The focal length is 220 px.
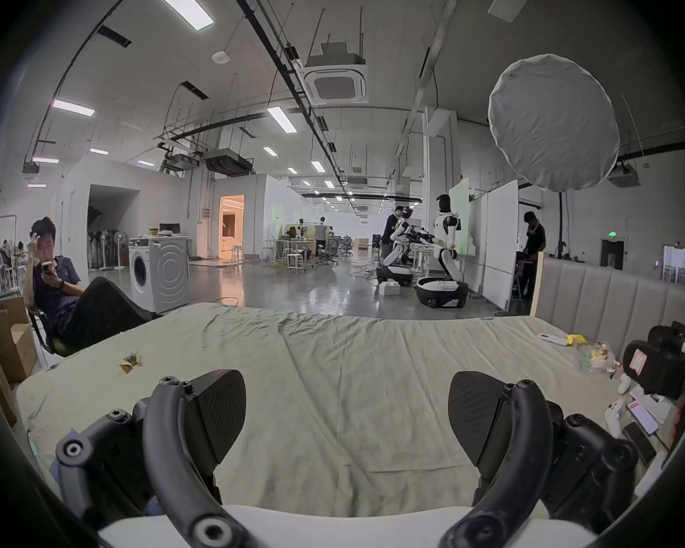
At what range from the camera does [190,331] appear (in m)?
0.716

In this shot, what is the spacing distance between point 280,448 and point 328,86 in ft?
12.954

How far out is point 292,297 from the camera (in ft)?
10.878

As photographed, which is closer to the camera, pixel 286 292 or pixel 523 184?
pixel 286 292

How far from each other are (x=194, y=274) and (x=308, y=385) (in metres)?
5.338

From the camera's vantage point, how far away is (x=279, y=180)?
7.468 metres

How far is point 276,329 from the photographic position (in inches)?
33.41

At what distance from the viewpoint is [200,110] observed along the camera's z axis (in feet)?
13.972

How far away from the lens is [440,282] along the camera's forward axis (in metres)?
2.833

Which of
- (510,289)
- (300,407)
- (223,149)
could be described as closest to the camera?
(300,407)

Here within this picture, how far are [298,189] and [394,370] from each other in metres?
8.007

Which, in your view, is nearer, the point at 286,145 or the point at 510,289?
the point at 510,289

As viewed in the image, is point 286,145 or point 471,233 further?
point 286,145

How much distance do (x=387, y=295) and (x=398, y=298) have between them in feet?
0.753

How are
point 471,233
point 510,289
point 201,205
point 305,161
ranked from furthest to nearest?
point 305,161 → point 201,205 → point 471,233 → point 510,289

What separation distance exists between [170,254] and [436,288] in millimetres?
3335

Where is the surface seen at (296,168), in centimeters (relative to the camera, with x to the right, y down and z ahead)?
(-174.0, -393.8, 745.9)

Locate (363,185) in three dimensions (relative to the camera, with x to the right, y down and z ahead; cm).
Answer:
(76.5, -320.3, 745.4)

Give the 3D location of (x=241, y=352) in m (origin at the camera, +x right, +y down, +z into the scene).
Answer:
(-0.327, 0.256, 0.633)

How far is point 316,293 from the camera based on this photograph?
11.793ft

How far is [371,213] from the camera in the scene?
7.310 metres

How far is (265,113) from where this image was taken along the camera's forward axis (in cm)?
394.0

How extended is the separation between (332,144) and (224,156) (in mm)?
3768
